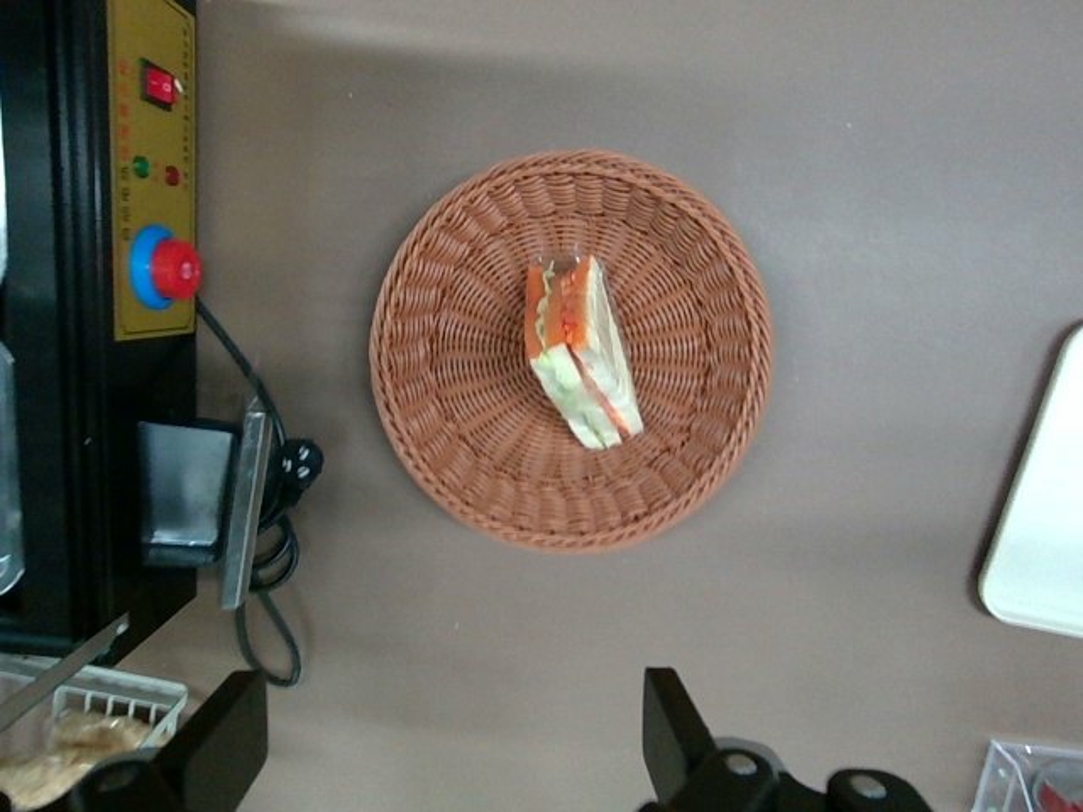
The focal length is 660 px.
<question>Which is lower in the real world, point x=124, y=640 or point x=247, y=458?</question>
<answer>point x=247, y=458</answer>
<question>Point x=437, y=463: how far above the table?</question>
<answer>approximately 0.039m</answer>
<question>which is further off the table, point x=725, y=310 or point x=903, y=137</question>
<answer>point x=725, y=310</answer>
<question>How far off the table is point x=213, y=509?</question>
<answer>approximately 0.067m</answer>
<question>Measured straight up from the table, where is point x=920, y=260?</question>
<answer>approximately 0.000m</answer>
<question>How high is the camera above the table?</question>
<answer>approximately 0.531m</answer>
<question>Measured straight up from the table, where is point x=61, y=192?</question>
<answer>approximately 0.132m</answer>
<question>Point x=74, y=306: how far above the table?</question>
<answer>approximately 0.131m</answer>
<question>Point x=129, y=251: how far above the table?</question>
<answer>approximately 0.100m</answer>
